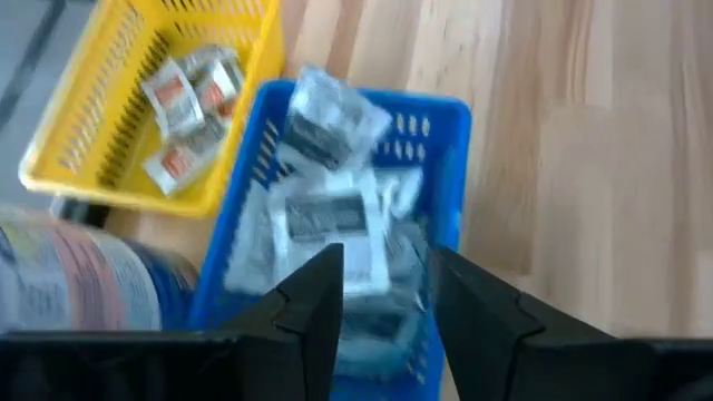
Query: Of the blue bin near (447, 167) and the surface at (555, 209), which one is farther from the camera?
Result: the surface at (555, 209)
Query: For the surface at (295, 189) and the surface at (238, 78), whose distance to the camera is larger?
Result: the surface at (238, 78)
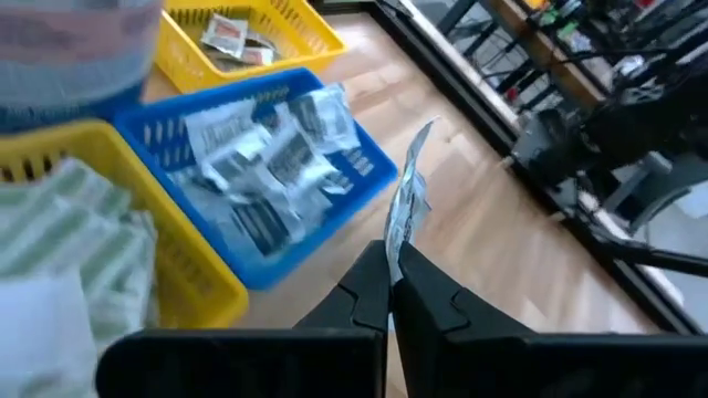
Query: Of the surface at (418, 107) and the blue bin near (331, 210), which one is farther from the camera?
Result: the surface at (418, 107)
Query: For the surface at (80, 196) and the surface at (573, 323), whose distance to the camera is larger?
Result: the surface at (573, 323)
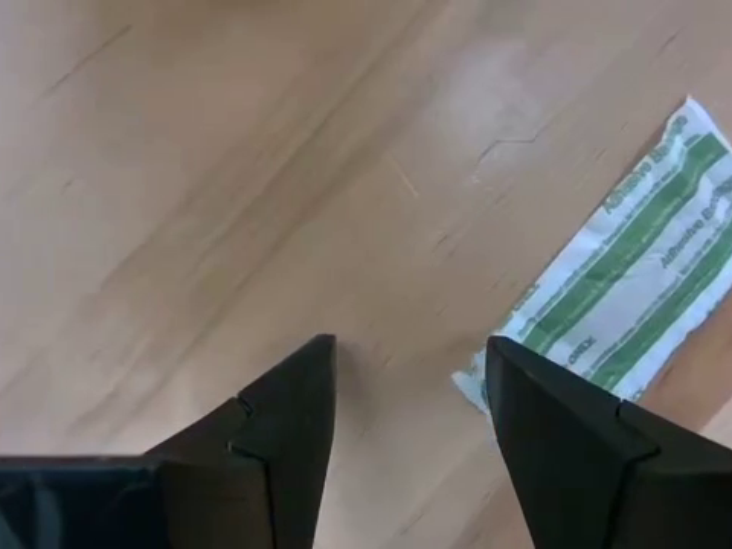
Query: For the surface at (702, 205) and the surface at (551, 433), whose distance to the camera is larger?
Result: the surface at (702, 205)
